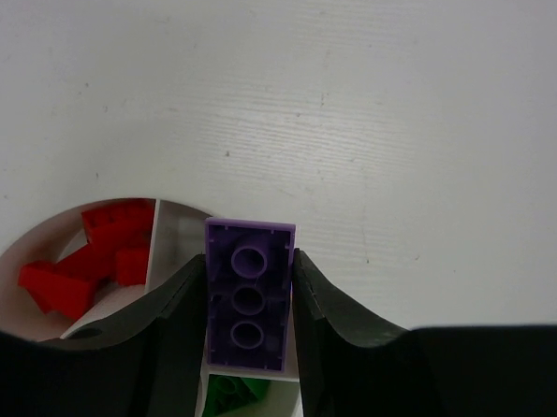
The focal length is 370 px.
Distance-wise, which is closer to the fingertips: the long lilac brick at x=248, y=309 or the green brick at x=229, y=397?
A: the long lilac brick
B: the green brick
=> A: the long lilac brick
Robot, how far forward along the approach axis is the dish at x=156, y=233 from your fingertips?
=> 1.3 centimeters.
Where is the dish at x=156, y=233 left-right relative to the gripper fingers, and how far?
A: left 4.0 centimeters
B: right 4.0 centimeters
=> A: left 4.0 centimeters
